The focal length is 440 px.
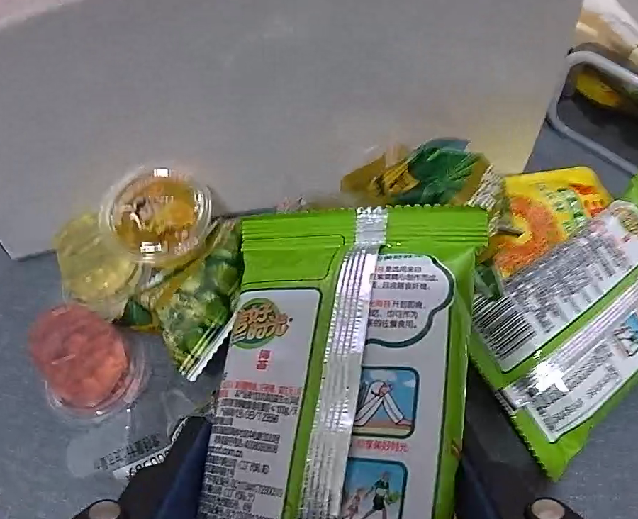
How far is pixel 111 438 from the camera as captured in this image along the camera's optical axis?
0.139m

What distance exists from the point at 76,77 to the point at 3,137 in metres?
0.045

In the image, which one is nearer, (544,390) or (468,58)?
(544,390)

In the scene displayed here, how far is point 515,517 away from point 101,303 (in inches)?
6.74

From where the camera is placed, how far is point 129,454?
13.5 cm

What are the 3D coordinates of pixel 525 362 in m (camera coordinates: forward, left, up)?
(0.143, -0.076, -0.036)

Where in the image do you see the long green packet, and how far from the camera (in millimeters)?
[330, 447], 94 millimeters

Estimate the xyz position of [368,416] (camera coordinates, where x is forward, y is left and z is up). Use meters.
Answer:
(0.096, -0.012, -0.036)

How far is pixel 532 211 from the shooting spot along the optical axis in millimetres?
193

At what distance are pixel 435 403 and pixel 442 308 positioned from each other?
0.081 feet

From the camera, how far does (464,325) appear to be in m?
0.104

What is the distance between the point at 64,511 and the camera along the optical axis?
0.390 ft

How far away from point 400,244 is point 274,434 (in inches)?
2.38

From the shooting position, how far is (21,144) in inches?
5.93

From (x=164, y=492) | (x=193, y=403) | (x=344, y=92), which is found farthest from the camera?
(x=344, y=92)

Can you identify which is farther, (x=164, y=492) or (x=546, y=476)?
(x=546, y=476)

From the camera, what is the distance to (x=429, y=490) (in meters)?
0.084

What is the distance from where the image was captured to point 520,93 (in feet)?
0.603
